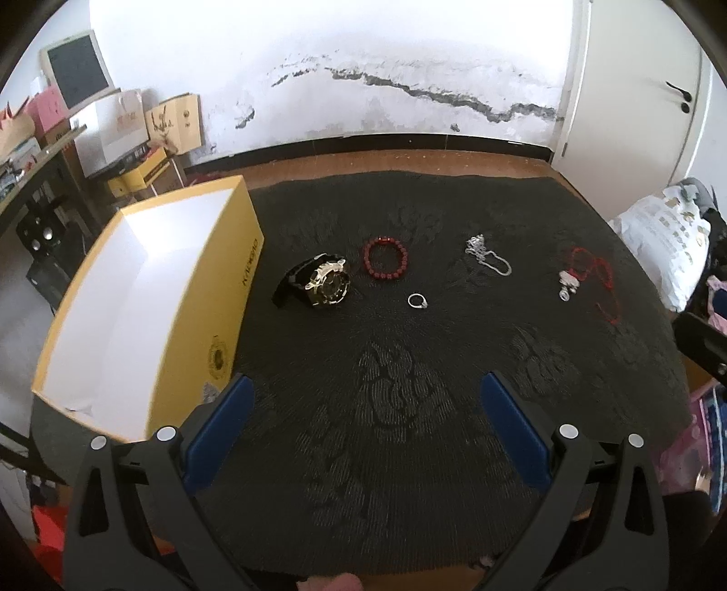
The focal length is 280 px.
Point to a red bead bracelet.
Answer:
(385, 259)

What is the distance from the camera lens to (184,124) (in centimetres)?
107.2

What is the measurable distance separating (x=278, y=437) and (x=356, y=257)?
0.758 ft

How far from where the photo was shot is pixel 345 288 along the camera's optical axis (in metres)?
0.307

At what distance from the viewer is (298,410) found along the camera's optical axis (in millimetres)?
238

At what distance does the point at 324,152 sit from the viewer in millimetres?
1493

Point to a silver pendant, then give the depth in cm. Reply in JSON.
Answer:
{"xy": [568, 282], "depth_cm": 31.0}

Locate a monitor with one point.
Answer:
(80, 68)

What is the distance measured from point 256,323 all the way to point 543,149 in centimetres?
208.2

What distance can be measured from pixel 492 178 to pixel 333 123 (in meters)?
1.231

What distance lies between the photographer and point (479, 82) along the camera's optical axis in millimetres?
1157

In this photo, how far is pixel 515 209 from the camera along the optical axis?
1.358ft

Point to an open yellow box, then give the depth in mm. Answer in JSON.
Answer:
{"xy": [136, 300], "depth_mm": 319}

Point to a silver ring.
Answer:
[417, 301]

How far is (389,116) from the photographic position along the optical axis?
1.348 meters

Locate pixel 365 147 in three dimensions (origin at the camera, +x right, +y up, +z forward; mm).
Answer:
(3, 869, 1492)

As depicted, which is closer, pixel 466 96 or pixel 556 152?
pixel 466 96

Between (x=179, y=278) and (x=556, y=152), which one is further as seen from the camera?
(x=556, y=152)

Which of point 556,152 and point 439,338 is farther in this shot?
point 556,152

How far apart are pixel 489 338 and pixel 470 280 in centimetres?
8.0

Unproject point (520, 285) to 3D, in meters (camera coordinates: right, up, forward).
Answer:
(0.200, 0.011, 0.316)

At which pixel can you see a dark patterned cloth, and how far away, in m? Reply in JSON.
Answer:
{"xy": [386, 432], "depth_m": 0.224}

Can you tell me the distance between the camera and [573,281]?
1.019 feet
